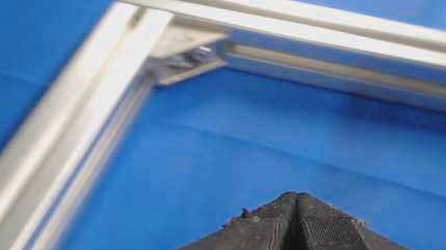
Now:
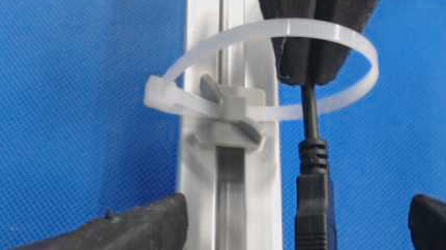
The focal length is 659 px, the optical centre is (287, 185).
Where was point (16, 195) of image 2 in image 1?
out of view
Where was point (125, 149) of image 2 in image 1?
out of view
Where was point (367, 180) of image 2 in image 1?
out of view
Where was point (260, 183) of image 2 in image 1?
out of view
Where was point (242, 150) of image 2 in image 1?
out of view
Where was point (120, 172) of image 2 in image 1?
out of view
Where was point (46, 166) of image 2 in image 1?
out of view
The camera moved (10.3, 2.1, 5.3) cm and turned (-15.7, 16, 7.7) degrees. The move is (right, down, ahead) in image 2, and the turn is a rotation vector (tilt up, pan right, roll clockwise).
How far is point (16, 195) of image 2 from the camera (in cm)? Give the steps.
In image 1: out of view, so can't triangulate
Depth by eye: about 19.6 cm
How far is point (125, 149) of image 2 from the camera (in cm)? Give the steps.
In image 1: out of view, so can't triangulate
Depth by eye: about 21.1 cm
